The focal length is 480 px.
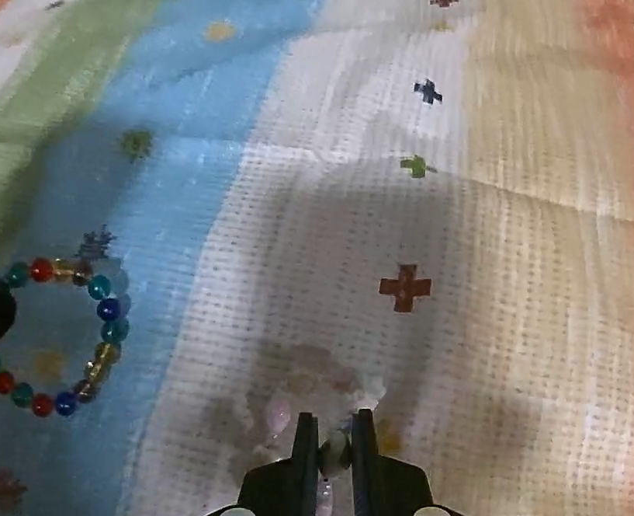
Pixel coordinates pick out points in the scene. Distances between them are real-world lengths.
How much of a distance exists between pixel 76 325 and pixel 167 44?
0.20 m

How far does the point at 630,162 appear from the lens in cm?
21.6

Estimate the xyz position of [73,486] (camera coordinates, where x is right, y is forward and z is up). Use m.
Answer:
(-0.096, 0.151, -0.084)

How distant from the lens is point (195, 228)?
0.669ft

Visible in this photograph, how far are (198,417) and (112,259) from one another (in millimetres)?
84

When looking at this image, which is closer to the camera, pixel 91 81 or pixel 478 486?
pixel 478 486

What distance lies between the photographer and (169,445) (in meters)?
0.16

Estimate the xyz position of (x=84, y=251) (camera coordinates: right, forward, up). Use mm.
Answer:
(-109, 206, 6)

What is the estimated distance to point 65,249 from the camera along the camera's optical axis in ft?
0.68

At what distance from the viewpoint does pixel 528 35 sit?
0.28 meters

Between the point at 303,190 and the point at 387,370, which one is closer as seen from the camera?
the point at 387,370

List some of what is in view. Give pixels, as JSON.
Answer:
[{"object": "multicoloured bead bracelet", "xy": [86, 336]}]

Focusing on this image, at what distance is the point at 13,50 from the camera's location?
31.0cm

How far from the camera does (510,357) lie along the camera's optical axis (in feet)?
0.54

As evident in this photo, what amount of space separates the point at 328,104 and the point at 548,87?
131 millimetres

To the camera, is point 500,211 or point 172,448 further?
point 500,211

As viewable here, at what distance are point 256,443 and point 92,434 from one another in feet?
0.22

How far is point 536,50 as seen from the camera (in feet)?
0.88
